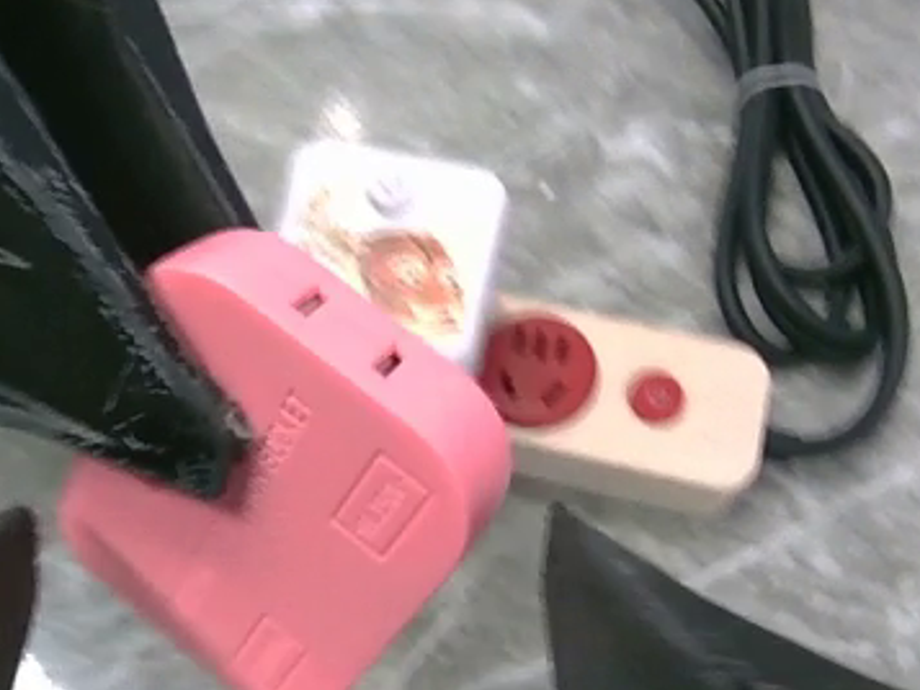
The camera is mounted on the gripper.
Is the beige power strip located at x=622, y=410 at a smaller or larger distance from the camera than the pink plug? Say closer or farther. Farther
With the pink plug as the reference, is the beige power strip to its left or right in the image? Right
